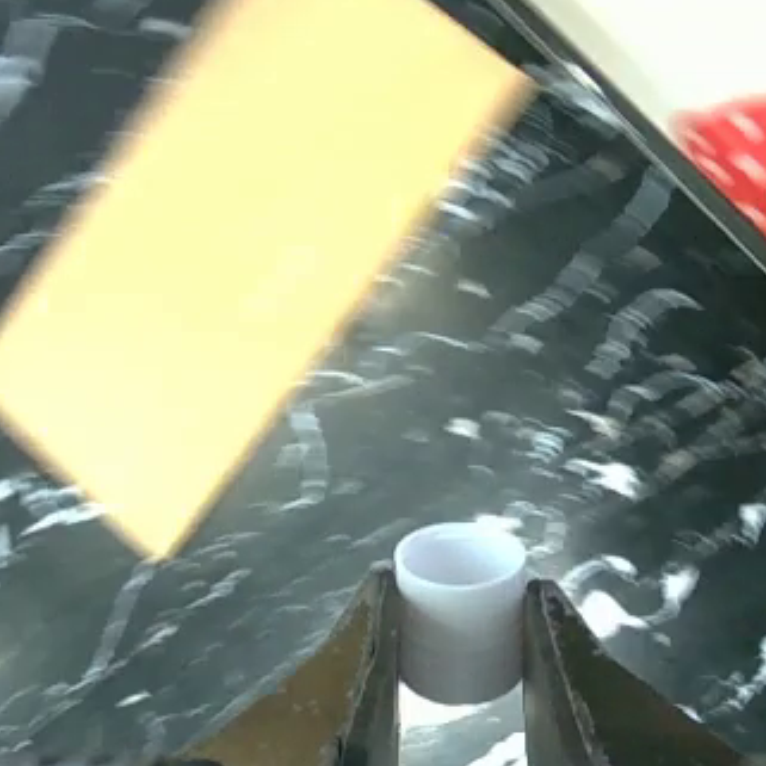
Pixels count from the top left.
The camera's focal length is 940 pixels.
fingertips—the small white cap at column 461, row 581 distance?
1.3 cm.
